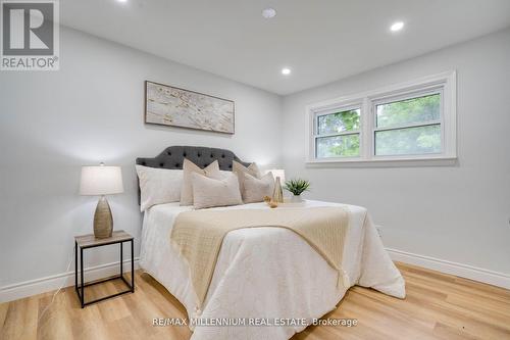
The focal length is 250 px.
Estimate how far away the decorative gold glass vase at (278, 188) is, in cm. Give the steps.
Endpoints: (276, 177), (278, 203)
True size ≈ 27.9 cm
Size in pixels = √((278 - 276)² + (203 - 177)²) = 26 px
Distance from the camera = focal length × true size / size in pixels = 250 × 27.9 / 26 = 268.3 cm
